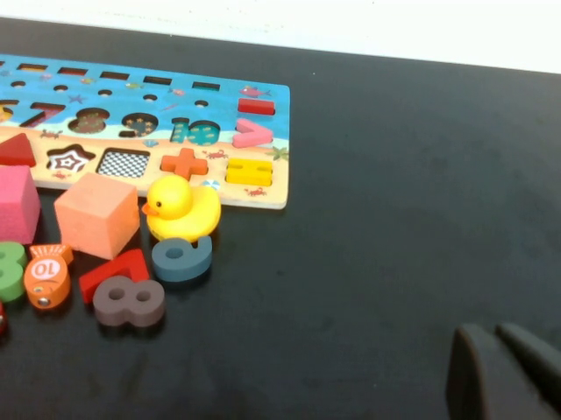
(1) Distance of the point at (215, 84) from the lens? Use a full sentence.
Solution: The distance between the camera and the point at (215, 84) comes out to 43.8 cm.
(2) Can you tell how far the board at (131, 91) is from the camera? Use a full sentence. (Use absent if it's out of view.)
Solution: The picture puts the board at (131, 91) at a depth of 41.1 cm.
(3) Tell me the distance from the viewpoint to the point at (160, 158). Use a full sentence.
Solution: The distance between the camera and the point at (160, 158) comes out to 34.8 cm.
